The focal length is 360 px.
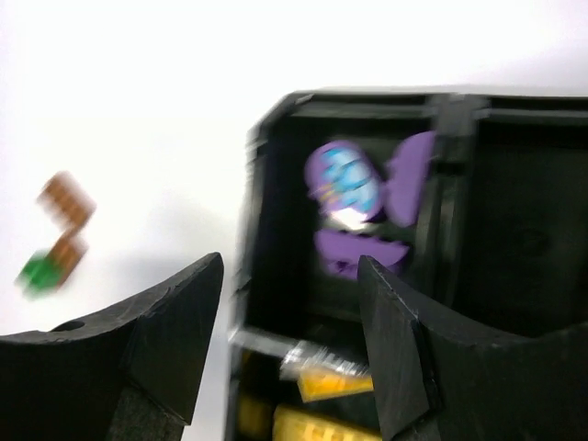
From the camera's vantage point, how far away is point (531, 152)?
0.239 metres

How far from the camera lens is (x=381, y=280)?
11.0 centimetres

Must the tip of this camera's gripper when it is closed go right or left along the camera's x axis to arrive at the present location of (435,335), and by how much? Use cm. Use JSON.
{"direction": "right", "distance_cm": 3.1}

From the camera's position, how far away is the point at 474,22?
0.813ft

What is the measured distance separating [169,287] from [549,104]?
9.04 inches

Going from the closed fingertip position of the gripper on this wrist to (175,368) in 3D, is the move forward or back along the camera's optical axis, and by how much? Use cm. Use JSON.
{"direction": "back", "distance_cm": 5.1}

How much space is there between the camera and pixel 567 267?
23.4 cm

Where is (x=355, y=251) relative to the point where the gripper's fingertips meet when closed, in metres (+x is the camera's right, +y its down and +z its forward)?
(0.042, 0.004, 0.098)

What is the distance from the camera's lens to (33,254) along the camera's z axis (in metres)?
0.419

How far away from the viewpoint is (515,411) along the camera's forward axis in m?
0.045

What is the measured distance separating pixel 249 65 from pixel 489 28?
0.610ft

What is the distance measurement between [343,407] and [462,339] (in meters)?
0.261

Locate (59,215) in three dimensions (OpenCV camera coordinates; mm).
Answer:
(-272, -3, 401)

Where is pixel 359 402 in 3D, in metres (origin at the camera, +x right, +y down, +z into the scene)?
(0.046, 0.146, 0.284)

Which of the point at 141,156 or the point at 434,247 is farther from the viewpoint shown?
the point at 141,156

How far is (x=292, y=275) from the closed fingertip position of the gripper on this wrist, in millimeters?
143

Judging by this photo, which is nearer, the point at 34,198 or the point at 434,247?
the point at 434,247

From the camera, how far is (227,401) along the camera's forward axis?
24.2 centimetres

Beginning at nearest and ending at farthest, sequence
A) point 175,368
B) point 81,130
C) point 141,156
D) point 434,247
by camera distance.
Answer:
point 175,368
point 434,247
point 141,156
point 81,130

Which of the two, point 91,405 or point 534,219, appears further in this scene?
point 534,219

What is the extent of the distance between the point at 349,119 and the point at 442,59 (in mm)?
85

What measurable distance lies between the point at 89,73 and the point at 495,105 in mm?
387

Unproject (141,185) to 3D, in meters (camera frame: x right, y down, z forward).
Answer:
(-0.160, -0.033, 0.358)

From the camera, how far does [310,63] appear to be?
0.291m

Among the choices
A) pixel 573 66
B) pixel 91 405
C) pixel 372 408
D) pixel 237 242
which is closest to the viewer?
pixel 91 405

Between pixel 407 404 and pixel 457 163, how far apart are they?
14.0 centimetres

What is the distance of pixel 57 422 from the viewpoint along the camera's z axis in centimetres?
5.7
